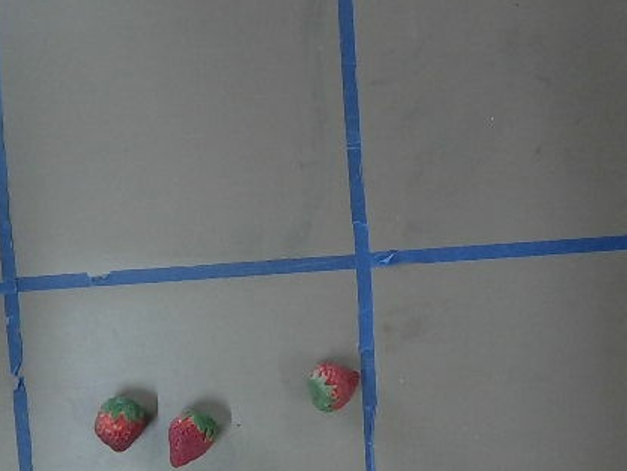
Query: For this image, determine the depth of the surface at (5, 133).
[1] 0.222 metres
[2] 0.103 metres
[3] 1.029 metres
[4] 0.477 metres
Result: 4
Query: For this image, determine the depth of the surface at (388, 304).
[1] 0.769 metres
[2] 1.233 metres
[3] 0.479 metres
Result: 3
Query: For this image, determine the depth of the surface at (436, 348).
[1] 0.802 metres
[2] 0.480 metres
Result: 2
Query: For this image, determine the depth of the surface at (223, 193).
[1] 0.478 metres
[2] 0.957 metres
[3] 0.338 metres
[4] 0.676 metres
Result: 1
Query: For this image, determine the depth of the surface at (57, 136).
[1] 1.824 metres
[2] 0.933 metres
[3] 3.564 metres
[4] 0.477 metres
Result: 4
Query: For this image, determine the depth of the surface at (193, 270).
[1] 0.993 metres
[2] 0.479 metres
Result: 2
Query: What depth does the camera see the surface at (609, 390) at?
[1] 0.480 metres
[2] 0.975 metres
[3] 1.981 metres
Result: 1
